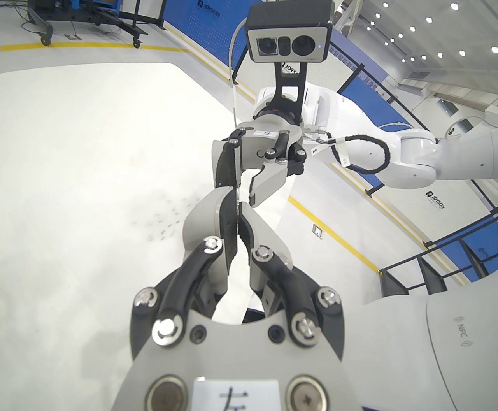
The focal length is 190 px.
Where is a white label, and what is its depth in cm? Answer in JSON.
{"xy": [258, 132], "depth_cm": 19.2}
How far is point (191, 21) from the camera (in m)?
2.646
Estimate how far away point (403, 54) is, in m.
3.919
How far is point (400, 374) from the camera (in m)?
0.217
